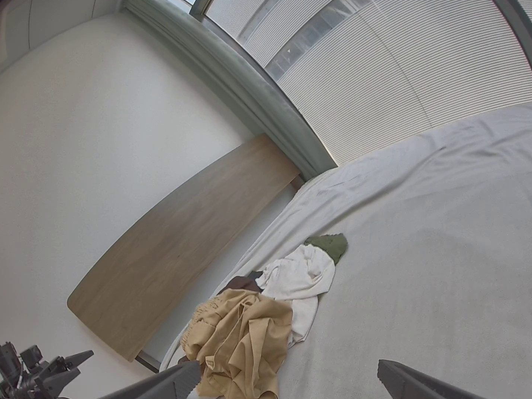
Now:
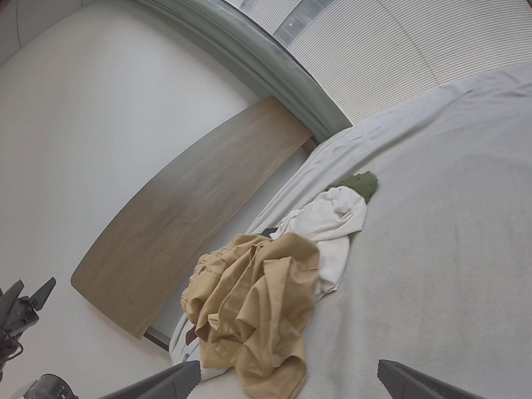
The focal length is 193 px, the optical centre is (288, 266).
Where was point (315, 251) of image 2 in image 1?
[289, 310]
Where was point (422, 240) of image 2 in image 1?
[370, 309]
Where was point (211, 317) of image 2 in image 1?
[207, 359]
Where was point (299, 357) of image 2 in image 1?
[273, 392]
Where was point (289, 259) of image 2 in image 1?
[268, 320]
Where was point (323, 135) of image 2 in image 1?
[310, 174]
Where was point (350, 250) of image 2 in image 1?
[317, 308]
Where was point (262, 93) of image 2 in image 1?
[255, 129]
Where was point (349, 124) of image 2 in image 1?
[335, 165]
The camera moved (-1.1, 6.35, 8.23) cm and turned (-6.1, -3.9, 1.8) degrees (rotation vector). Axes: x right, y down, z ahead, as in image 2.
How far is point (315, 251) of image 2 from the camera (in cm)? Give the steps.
Match in image 1: (289, 310)
Lens distortion: small
With the camera's turn undone = (289, 310) rotated by (6.1, 3.9, -1.8) degrees = (303, 289)
Parallax in y = 289 − 251 = 38 px
Pixels from centre = 289 − 266 = 23 px
Depth = (focal length × move down − pixels from centre × move ahead) ÷ parallax = (193 × 6.35 − 23 × 8.23) ÷ 38 = (1225.55 − 189.29) ÷ 38 = 1036.26 ÷ 38 = 27.3 cm
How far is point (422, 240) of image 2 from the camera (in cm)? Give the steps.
Match in image 1: (370, 309)
Lens distortion: too large to triangulate
Estimated depth ≈ 20.1 cm
